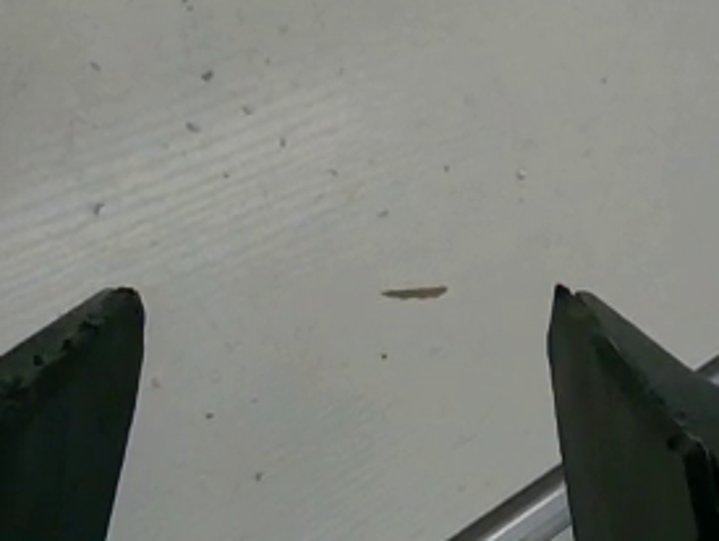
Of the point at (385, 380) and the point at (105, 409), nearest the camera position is the point at (105, 409).
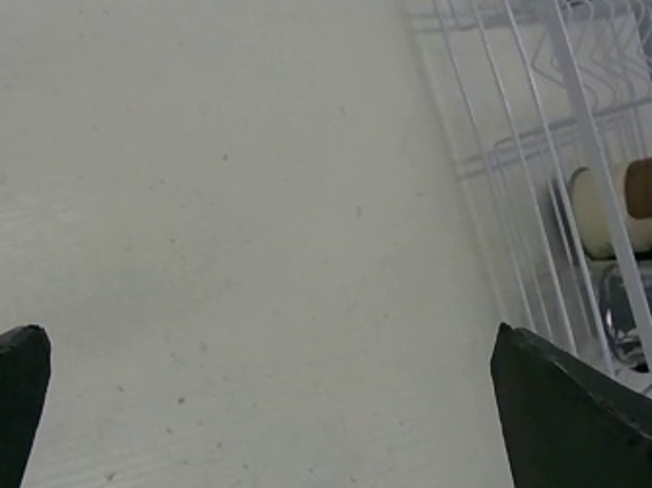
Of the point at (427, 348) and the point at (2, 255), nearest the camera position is the point at (2, 255).
